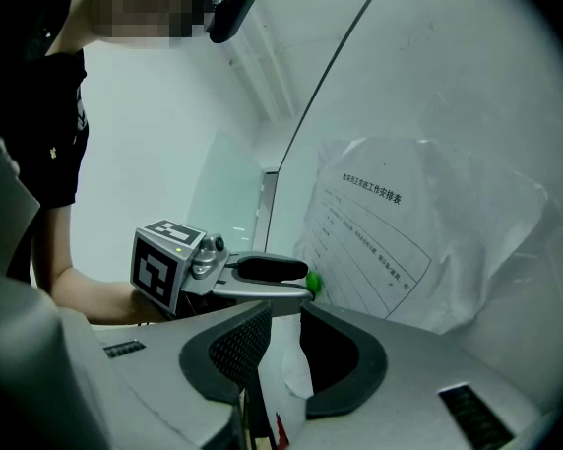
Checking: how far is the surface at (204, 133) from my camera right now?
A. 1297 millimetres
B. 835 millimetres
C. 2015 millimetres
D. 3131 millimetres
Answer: A. 1297 millimetres
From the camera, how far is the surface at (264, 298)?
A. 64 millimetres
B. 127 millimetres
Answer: B. 127 millimetres
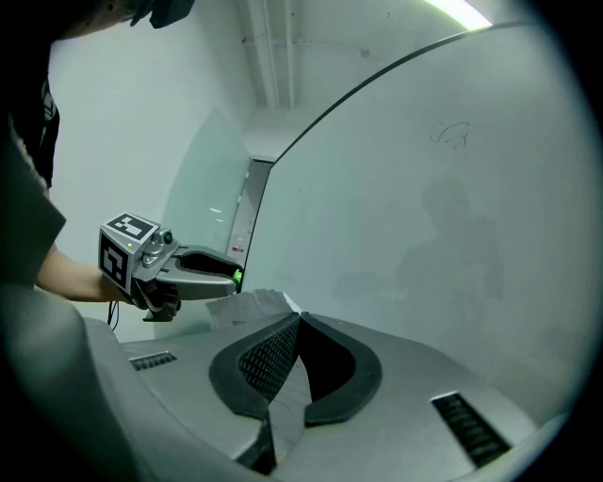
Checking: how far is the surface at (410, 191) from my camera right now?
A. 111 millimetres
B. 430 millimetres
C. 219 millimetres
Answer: A. 111 millimetres
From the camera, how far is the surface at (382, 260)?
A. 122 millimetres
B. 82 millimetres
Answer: A. 122 millimetres
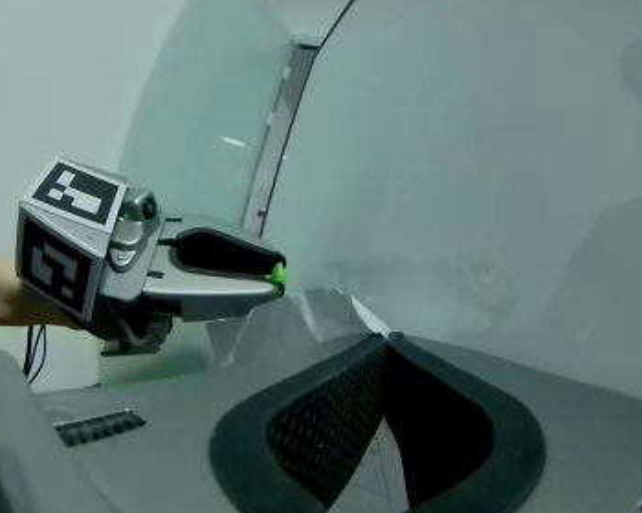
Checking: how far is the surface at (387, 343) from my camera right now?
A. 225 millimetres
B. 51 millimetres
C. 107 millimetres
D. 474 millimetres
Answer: C. 107 millimetres
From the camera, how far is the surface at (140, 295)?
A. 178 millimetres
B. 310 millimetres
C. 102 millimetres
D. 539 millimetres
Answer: A. 178 millimetres
